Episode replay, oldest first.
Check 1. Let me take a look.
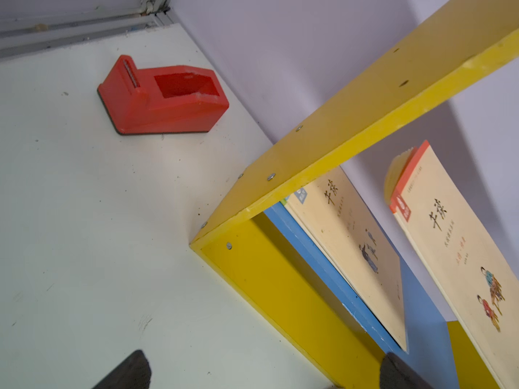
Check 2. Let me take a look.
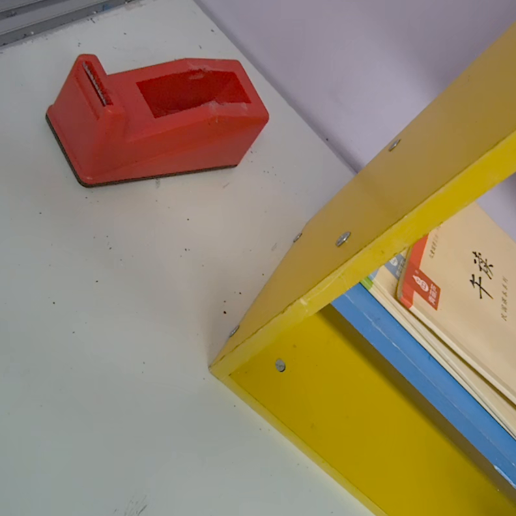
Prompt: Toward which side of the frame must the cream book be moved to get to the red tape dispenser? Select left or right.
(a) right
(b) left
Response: b

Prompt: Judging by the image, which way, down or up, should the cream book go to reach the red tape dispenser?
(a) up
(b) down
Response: a

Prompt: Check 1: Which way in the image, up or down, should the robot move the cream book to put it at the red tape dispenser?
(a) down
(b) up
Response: b

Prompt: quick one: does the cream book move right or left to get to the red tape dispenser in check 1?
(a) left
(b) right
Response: a

